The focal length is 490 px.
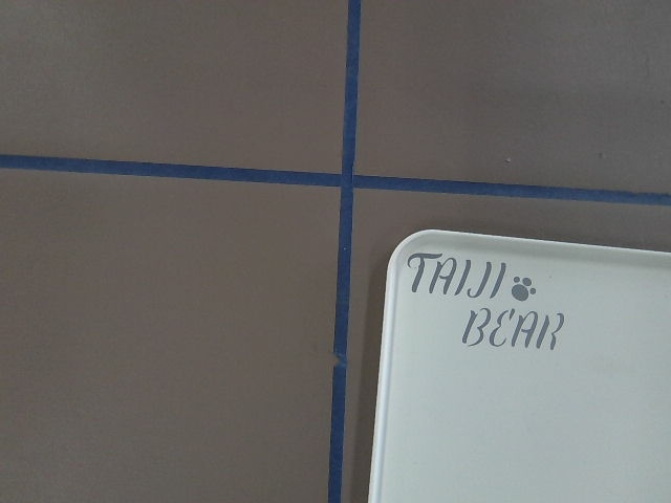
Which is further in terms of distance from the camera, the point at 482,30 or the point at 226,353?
the point at 482,30

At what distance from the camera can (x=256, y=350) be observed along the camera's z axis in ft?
1.195

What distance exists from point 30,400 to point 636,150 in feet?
1.655

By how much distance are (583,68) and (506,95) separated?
7.0 centimetres

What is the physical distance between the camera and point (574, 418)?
0.383 meters

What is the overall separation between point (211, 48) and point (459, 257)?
0.810 ft

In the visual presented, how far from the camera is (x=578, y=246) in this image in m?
0.381

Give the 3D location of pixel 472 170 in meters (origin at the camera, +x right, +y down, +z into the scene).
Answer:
(0.107, -0.066, 0.384)

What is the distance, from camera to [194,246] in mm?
362

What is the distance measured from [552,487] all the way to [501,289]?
15.9 centimetres

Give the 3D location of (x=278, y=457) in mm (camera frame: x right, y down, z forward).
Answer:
(-43, 151, 363)

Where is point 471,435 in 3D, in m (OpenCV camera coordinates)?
(0.104, 0.139, 0.374)

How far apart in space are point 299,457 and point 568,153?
1.042ft

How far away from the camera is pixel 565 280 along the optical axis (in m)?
0.386

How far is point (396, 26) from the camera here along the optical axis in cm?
38.1

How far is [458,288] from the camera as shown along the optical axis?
1.238 ft

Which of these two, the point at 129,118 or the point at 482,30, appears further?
the point at 482,30

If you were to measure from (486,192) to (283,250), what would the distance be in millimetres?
166

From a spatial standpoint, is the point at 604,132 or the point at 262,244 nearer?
the point at 262,244

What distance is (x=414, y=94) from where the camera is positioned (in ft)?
1.250

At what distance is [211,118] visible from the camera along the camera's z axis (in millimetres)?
366
